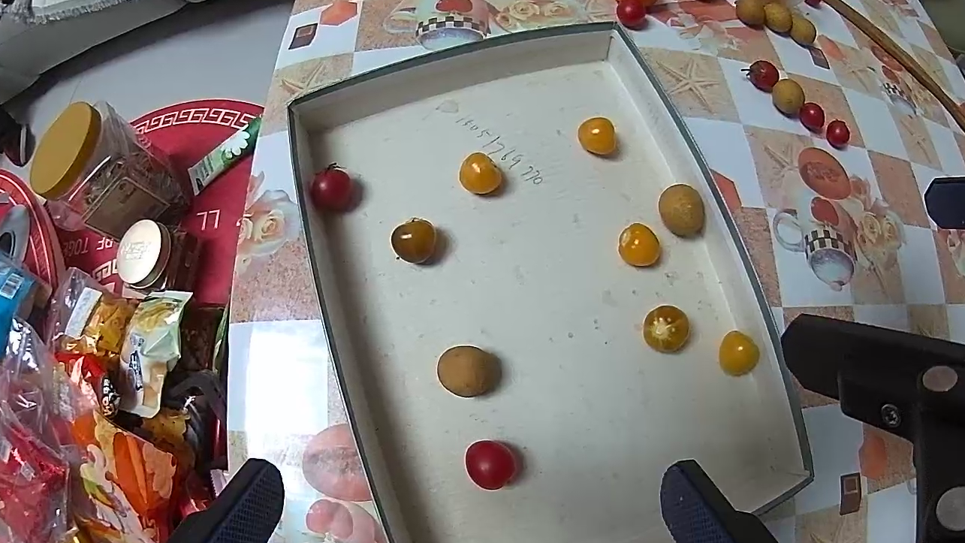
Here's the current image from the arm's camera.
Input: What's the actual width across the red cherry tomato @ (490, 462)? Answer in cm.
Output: Approximately 2.3 cm.
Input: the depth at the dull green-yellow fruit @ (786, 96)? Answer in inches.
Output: Looks like 9.3 in.
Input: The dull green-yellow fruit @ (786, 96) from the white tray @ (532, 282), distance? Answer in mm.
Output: My estimate is 233 mm.
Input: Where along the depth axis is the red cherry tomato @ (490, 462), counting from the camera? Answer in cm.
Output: 20.4 cm or so.
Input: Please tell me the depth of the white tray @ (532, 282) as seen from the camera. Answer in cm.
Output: Depth: 23.6 cm.
